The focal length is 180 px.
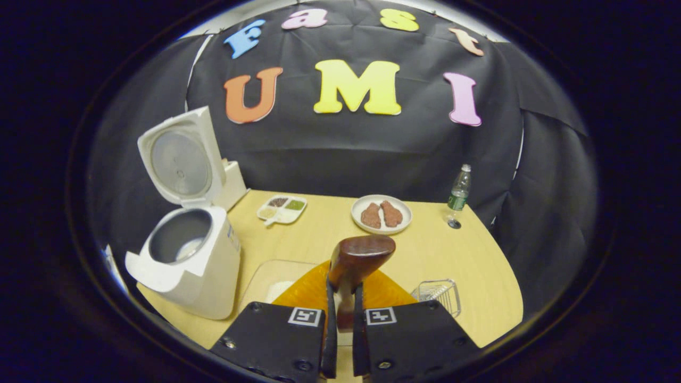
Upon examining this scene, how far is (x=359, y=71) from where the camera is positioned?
0.547m

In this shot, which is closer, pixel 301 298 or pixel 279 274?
pixel 301 298

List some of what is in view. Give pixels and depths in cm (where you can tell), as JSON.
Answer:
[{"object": "counter", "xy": [479, 266]}, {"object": "rice cooker", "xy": [183, 260]}, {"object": "wire holder", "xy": [439, 294]}, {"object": "bottle", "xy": [458, 196], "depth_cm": 46.6}, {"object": "plate", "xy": [381, 213], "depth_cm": 57.2}]

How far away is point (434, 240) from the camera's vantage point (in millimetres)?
445

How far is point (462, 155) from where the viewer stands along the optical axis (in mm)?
650

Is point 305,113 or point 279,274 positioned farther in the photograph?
point 305,113

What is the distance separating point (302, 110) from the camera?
0.635m

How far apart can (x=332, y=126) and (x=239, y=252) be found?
2.017ft

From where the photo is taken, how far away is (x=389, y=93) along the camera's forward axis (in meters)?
0.583

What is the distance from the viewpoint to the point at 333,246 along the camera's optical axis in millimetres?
444

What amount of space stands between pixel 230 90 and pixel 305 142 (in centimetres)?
53.2

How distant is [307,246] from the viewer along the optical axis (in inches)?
17.32

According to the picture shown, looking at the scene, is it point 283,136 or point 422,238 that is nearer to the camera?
point 422,238

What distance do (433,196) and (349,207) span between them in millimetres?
446

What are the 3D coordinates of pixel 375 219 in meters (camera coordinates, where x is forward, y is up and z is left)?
(0.534, -0.090, -0.107)

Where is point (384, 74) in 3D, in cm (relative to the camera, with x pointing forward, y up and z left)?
(54.3, 59.0, -18.6)

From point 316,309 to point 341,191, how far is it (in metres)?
0.725

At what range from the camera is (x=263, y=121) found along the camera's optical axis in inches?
25.73
